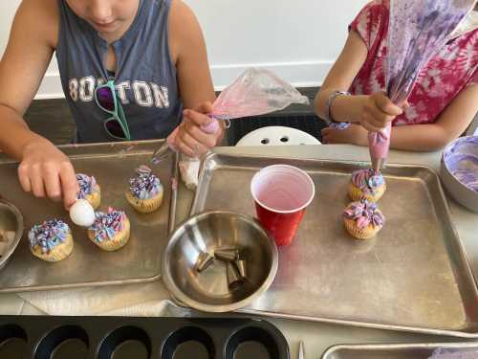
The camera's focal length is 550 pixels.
Which object has the greater depth, the cupcake with pink frosting near <110, 230> or point <379, 59>? -> Point <379, 59>.
Give me the depth of the paper cupcake liner near <55, 251>. -> 82.3cm.
Find the depth of the stainless steel bowl near <215, 275>. -> 83.0cm.
Find the distance between the red plastic cup near <281, 199> and the camera. -> 86.9cm.
Camera-to-cupcake with purple frosting near <144, 190> range? -> 88.8cm.
Camera-to-point <37, 171> range? -> 85.3cm.
What's the distance from my viewpoint to point <17, 272>? -> 83.4cm.
What distance separates the red plastic cup near <281, 199> from the cupcake with pink frosting near <110, 230>? -> 26.7cm.
